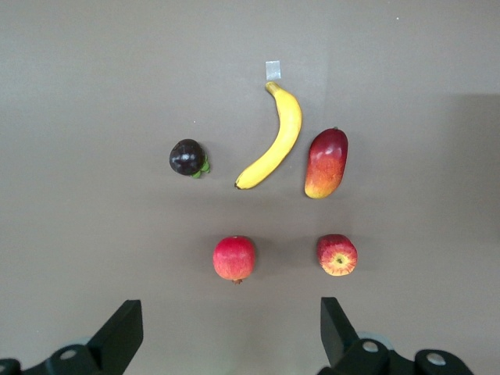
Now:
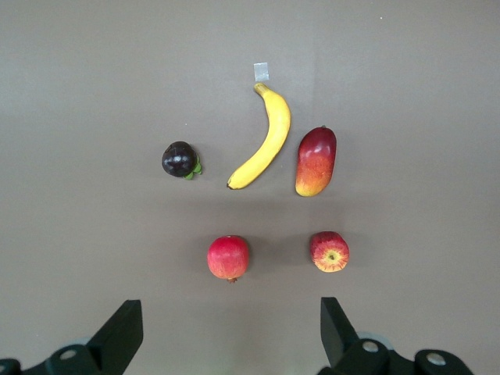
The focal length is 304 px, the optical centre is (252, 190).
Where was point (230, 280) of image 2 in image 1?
[236, 281]
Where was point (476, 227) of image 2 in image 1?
[487, 234]
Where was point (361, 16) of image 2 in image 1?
[377, 16]
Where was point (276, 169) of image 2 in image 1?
[286, 170]
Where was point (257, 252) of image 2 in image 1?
[263, 254]
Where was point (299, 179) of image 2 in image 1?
[309, 180]
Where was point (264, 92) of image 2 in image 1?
[275, 91]
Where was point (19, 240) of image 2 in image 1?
[21, 235]
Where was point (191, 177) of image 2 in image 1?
[198, 176]
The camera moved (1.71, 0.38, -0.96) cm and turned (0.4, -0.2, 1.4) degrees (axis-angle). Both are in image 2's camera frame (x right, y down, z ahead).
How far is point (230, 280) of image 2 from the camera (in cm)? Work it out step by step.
Same point in image 1: (236, 281)
Lens distortion: small
Corrected for the turn = (236, 281) rotated by (-0.4, 0.2, -1.4) degrees = (239, 284)
Disparity in x = 239 − 230 = 9 px, too small to triangulate
Depth by eye ≈ 55.6 cm
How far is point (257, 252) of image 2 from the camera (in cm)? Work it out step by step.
Same point in image 1: (263, 254)
Lens distortion: small
Corrected for the turn = (263, 254) rotated by (-0.4, 0.2, -1.4) degrees = (266, 256)
Disparity in x = 266 − 257 = 9 px, too small to triangulate
Depth by eye ≈ 59.0 cm
